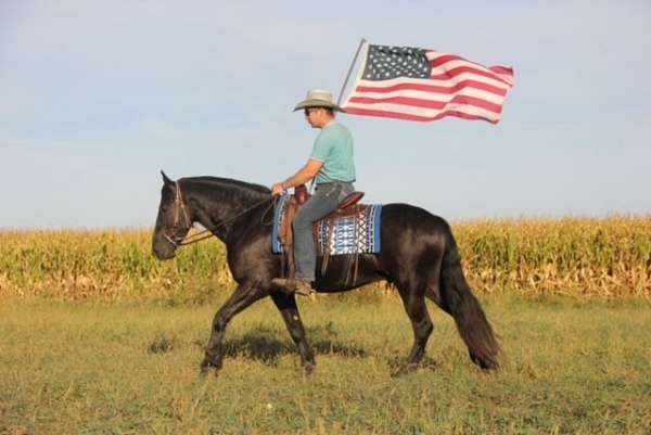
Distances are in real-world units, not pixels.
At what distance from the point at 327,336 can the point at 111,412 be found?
6297 mm

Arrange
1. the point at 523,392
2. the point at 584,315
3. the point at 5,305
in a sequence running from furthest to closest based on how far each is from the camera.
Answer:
the point at 5,305 > the point at 584,315 > the point at 523,392

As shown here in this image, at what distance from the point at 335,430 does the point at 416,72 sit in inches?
306

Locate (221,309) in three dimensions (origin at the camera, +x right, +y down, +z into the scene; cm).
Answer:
(-126, 112, 901)

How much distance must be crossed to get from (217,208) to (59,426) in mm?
3908

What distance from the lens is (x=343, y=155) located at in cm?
888

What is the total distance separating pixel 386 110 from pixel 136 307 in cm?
997

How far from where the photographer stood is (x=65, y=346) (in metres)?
11.5

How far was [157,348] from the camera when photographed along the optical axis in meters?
11.4

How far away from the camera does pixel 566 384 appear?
761cm

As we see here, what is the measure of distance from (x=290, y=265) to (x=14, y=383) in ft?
11.0

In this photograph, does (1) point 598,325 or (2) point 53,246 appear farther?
(2) point 53,246

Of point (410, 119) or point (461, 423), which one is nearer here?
point (461, 423)

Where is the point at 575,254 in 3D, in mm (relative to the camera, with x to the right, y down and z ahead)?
(6618, 976, 19609)

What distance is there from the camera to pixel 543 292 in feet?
63.9

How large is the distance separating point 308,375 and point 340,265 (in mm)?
1389

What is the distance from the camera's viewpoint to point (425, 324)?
8914 millimetres

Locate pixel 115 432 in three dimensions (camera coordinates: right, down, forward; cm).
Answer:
(-175, 179, 619)

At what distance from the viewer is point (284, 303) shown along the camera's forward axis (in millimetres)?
9602

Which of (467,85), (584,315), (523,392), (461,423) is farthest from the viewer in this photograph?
(584,315)

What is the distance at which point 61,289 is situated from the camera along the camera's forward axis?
21625 millimetres

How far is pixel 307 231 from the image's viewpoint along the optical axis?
875 centimetres

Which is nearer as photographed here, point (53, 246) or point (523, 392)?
point (523, 392)
